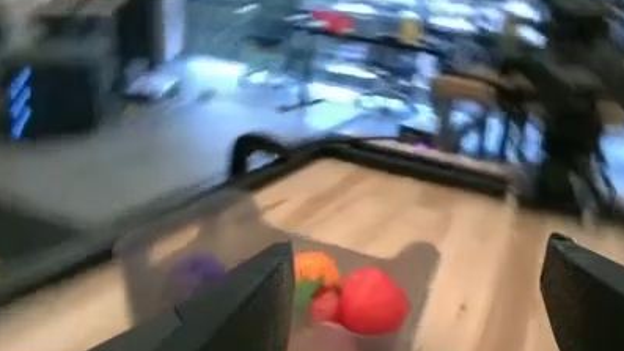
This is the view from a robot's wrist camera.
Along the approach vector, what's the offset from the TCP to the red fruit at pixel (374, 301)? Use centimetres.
20

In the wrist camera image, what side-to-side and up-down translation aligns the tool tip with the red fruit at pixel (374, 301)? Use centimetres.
left: 1 / down: 14

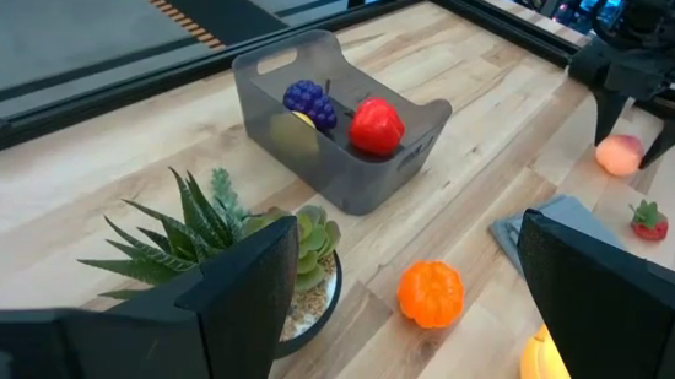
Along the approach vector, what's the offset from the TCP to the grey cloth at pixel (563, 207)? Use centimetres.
28

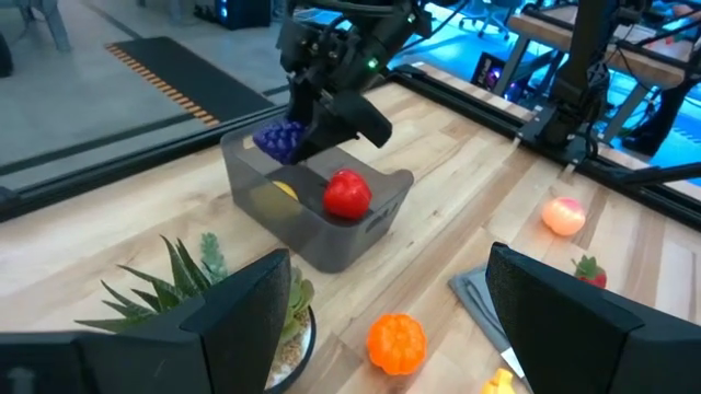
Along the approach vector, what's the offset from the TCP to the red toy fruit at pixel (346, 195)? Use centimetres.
30

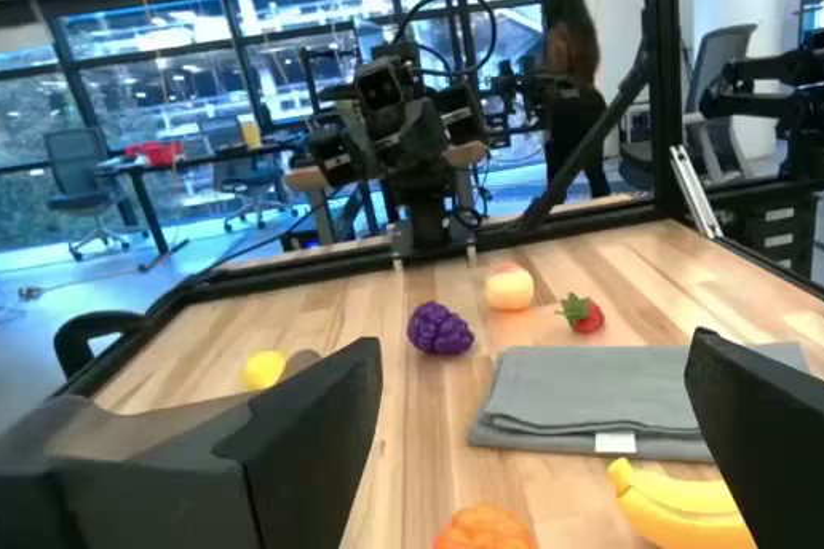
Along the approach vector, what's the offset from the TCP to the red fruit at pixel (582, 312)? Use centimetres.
34

